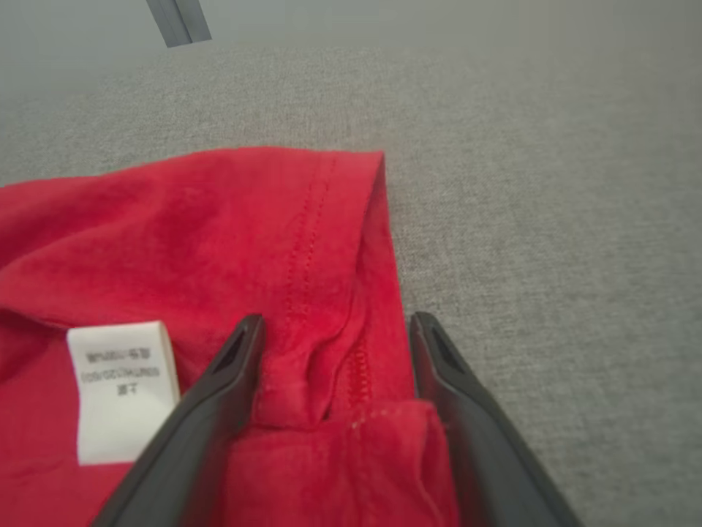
quick q: the white label @ [120, 387] farther from cam than pixel [551, 175]?
[1] Yes
[2] No
[2]
Farther one, pixel [39, 471] or pixel [189, 61]?
[1] pixel [189, 61]
[2] pixel [39, 471]
[1]
Guess how far pixel [43, 137] is from the lens.
[1] 192 mm
[2] 405 mm
[1]
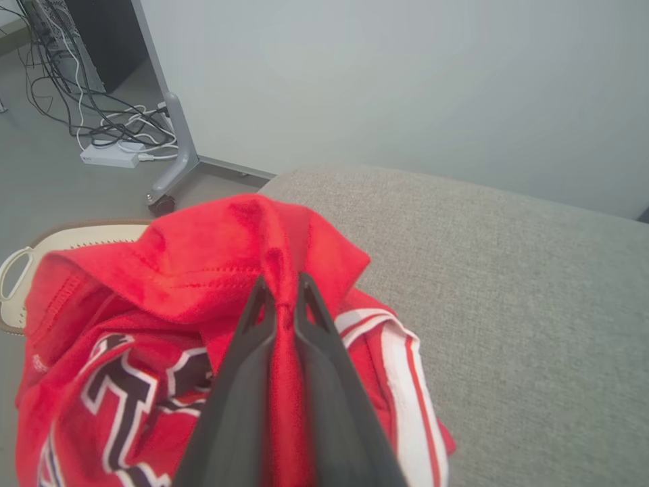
quick q: pixel [401, 174] farther from cam than pixel [165, 70]?
[1] No
[2] Yes
[1]
Farther one, pixel [53, 33] or pixel [322, 44]?
[1] pixel [53, 33]
[2] pixel [322, 44]
[1]
Guess how far pixel [188, 103] is from the lens.
[1] 1557 mm
[2] 759 mm
[2]
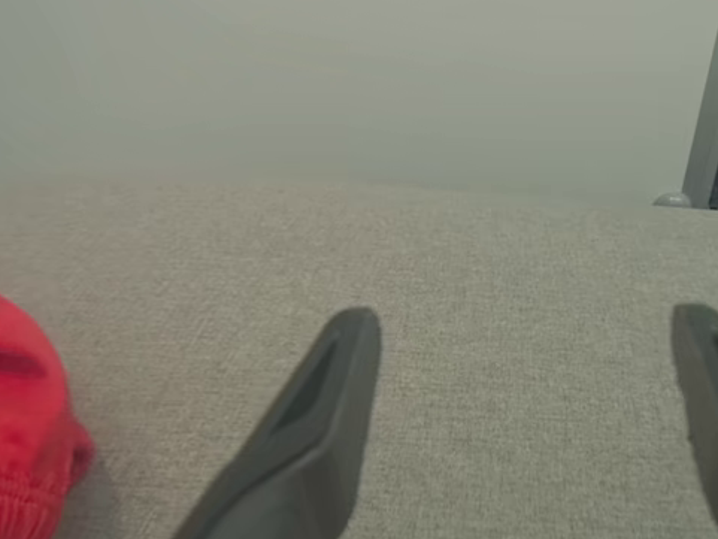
quick q: pixel [384, 202] farther from cam than pixel [291, 294]?
[1] Yes
[2] No
[1]
Farther one, pixel [505, 175] or pixel [594, 262]?
[1] pixel [505, 175]
[2] pixel [594, 262]
[1]
Guess how far pixel [67, 305] is from the lens.
[1] 342 mm
[2] 206 mm
[1]
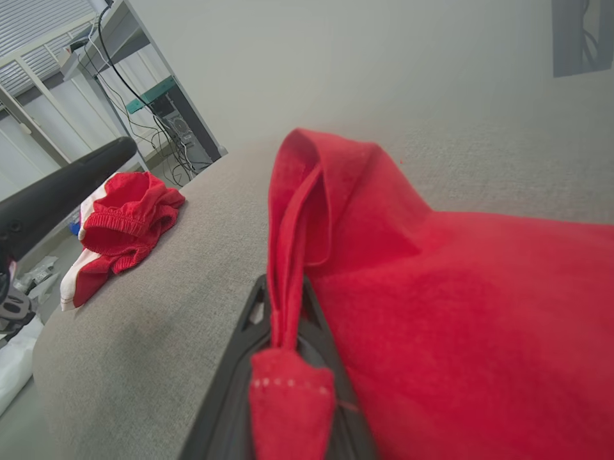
quick q: pixel [588, 23] farther from cam than pixel [23, 206]?
[1] Yes
[2] No
[1]
Farther one, pixel [481, 64] or pixel [210, 41]?
[1] pixel [210, 41]
[2] pixel [481, 64]
[1]
Guess how far pixel [131, 253] is from the lens.
[1] 176 mm
[2] 589 mm
[3] 96 mm
[4] 322 mm
[4]
